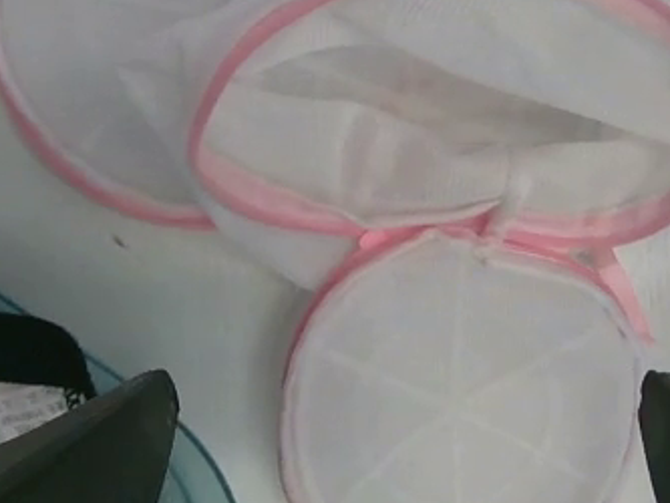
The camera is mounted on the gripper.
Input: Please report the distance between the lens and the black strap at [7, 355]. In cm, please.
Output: 21.3
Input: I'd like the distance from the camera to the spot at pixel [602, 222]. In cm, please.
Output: 29.7
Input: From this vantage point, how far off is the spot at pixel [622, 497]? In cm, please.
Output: 33.9
